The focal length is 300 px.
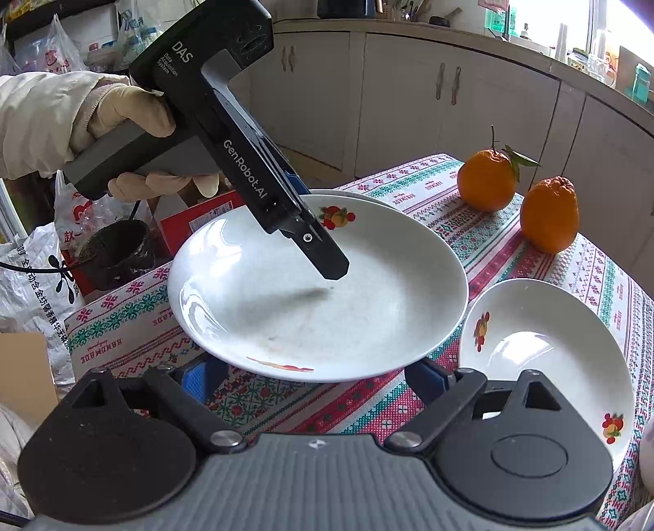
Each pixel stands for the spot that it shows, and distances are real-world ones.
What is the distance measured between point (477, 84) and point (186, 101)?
3.277 feet

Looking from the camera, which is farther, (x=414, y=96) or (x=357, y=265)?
(x=414, y=96)

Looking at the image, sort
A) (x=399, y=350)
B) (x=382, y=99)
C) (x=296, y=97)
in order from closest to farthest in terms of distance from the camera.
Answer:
1. (x=399, y=350)
2. (x=382, y=99)
3. (x=296, y=97)

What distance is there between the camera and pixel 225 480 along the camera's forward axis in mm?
45

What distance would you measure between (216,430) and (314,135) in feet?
5.100

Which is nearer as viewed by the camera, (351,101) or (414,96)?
(414,96)

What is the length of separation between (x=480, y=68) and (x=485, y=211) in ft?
2.448

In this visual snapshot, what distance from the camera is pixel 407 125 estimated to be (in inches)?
40.27

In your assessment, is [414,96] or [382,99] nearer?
[414,96]

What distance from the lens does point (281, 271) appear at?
18.6 centimetres

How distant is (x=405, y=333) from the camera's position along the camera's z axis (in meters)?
0.152

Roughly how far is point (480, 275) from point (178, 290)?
0.854 ft

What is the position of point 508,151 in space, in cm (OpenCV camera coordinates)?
(23.2, -15.6, 29.0)

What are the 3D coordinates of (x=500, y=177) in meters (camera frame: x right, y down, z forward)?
(0.222, -0.124, 0.304)

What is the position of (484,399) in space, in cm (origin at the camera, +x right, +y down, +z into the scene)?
(5.2, 3.7, 7.9)

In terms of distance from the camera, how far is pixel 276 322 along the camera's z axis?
0.536ft

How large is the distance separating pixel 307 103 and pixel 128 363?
146.9cm

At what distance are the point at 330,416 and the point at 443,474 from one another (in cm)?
13.9

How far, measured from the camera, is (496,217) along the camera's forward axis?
13.58 inches

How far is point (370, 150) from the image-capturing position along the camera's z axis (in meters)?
1.227

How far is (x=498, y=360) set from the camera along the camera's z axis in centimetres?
19.9

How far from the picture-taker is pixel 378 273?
0.192 meters

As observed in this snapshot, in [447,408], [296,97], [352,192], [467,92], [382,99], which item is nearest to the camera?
[447,408]
